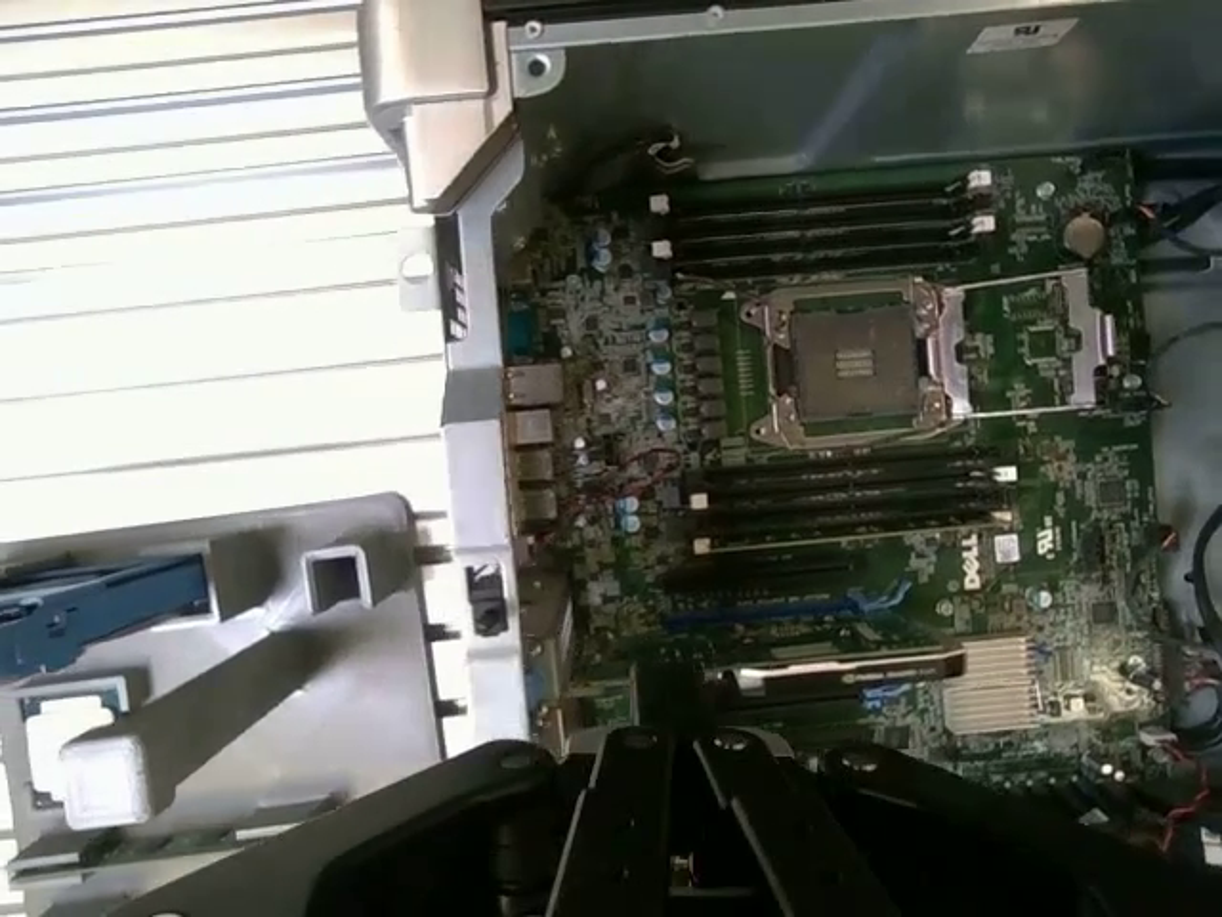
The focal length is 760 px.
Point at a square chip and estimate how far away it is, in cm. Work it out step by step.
Position in the image: (854, 358)
Opposite edges: (797, 367), (916, 360)
Size in pixels = sqrt((916 - 797)**2 + (367 - 360)**2) = 119 px
Real size ~ 5.6 cm
Depth = focal length * real size / size in pixels = 760 * 5.6 / 119 = 35.8 cm
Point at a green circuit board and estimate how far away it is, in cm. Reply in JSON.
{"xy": [850, 545], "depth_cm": 35.9}
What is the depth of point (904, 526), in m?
0.355
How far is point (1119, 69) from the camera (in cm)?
27.7
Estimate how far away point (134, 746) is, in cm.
23.7
